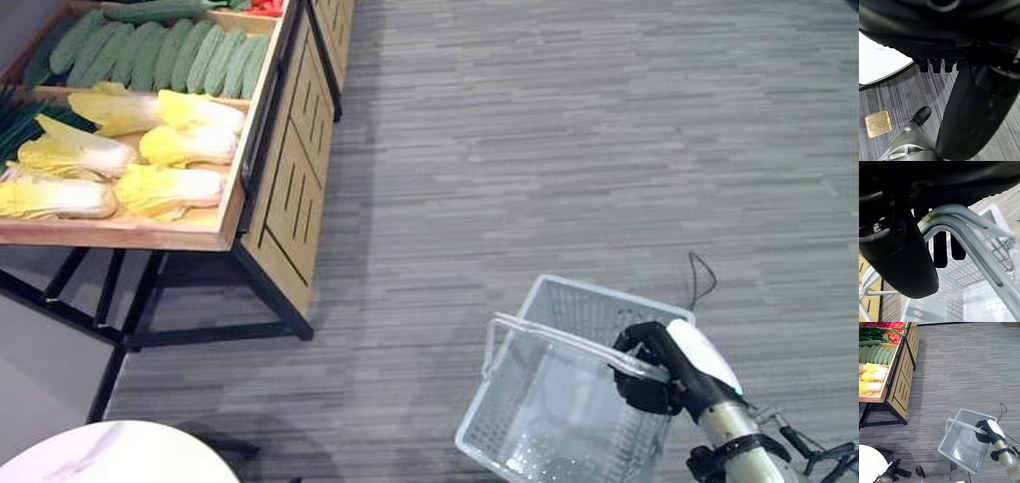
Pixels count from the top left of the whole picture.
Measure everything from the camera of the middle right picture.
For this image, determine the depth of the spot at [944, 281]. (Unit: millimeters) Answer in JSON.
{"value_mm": 395}
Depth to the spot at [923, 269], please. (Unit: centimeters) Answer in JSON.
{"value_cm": 6.8}
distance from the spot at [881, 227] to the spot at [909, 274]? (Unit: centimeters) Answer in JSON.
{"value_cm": 2.9}
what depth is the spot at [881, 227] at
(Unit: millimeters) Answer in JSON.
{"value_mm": 52}
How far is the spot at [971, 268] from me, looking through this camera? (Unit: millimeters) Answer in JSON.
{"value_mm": 398}
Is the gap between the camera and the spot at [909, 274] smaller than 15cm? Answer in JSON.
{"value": true}
